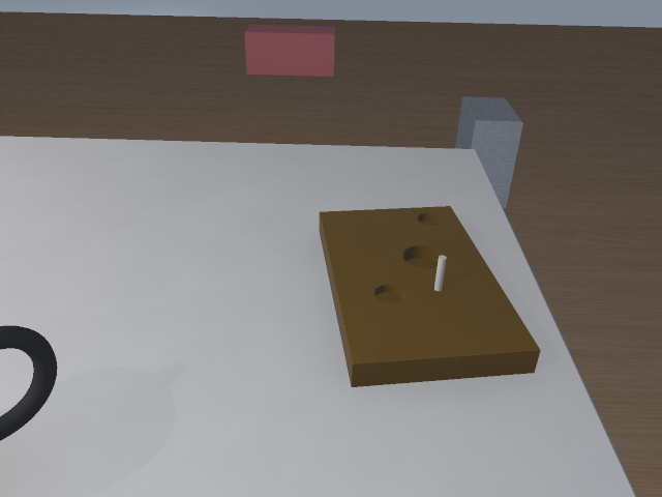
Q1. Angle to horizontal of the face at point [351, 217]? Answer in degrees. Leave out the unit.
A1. 0

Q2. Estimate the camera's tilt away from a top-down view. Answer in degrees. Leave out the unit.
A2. 58

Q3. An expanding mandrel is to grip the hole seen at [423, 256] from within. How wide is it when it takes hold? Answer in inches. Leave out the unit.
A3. 1

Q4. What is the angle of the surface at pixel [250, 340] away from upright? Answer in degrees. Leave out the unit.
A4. 90

